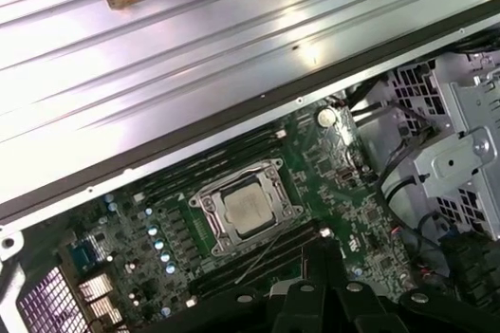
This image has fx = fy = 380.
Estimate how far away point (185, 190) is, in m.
0.374
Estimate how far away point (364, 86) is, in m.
0.433
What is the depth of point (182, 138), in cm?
23.1
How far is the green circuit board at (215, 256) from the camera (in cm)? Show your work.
Real span ≈ 28.1 cm
Endpoints: (109, 299), (373, 193)
Span in pixels = √((373 − 109)² + (299 − 193)²) = 284 px
Depth = focal length × real span / span in pixels = 380 × 28.1 / 284 = 37.6 cm
